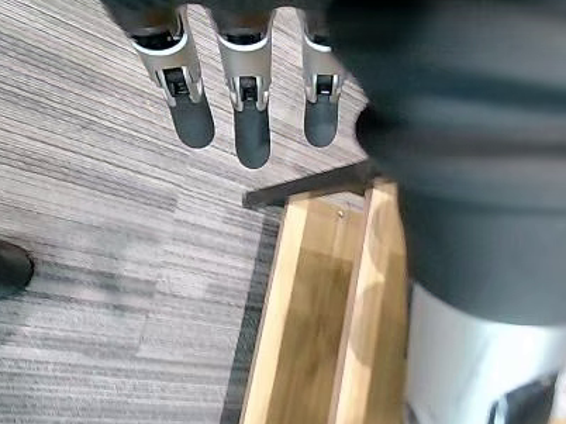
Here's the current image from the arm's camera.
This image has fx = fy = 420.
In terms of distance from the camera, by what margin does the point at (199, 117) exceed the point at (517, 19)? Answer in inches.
4.4
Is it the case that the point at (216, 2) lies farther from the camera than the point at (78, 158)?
nope
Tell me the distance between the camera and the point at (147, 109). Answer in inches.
22.6
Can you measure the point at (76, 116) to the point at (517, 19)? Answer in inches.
22.4
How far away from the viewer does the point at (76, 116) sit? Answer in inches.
20.9
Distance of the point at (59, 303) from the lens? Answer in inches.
20.0
